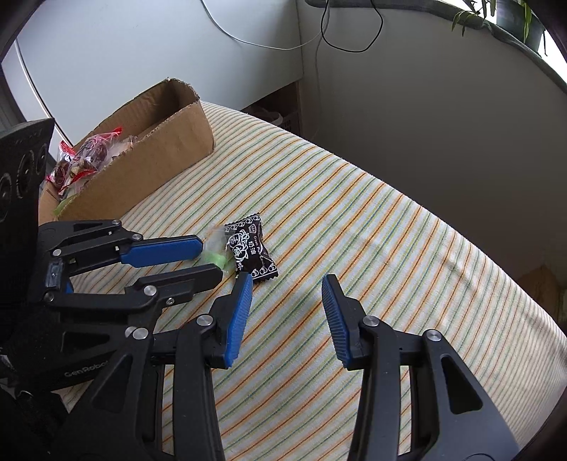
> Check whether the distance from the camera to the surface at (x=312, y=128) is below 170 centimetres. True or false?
True
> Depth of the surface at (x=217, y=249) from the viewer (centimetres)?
15.4 centimetres
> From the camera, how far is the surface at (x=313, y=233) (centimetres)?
15.3 centimetres
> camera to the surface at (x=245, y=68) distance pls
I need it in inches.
16.5 inches
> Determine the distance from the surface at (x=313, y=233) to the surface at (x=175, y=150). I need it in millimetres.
147 millimetres
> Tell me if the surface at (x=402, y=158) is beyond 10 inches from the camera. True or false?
True
